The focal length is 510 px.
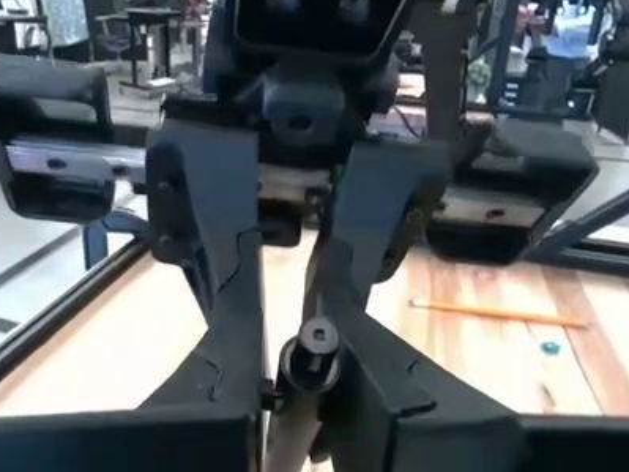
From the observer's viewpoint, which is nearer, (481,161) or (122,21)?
(481,161)

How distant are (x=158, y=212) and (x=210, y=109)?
0.04m

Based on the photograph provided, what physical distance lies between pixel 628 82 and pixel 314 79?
4783 millimetres

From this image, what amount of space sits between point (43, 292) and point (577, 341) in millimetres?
2073

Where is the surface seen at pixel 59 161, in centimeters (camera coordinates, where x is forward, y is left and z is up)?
(16.0, 8.5, 2.5)

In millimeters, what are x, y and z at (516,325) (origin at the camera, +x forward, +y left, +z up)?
(579, -215, -97)

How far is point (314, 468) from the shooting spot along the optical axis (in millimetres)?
378

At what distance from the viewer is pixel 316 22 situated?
5.75 inches

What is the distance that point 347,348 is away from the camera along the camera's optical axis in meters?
0.08

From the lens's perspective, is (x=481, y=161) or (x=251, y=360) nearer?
(x=251, y=360)

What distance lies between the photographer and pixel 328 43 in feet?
0.49

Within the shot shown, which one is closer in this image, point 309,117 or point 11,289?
point 309,117

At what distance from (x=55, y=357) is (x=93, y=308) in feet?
0.28

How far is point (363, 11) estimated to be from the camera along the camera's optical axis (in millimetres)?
146

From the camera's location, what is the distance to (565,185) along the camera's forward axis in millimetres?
161

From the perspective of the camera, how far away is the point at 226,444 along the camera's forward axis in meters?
0.04

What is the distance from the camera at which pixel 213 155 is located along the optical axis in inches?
5.81

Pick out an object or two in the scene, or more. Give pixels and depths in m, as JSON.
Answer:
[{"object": "dark pen", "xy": [305, 355], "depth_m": 0.077}]
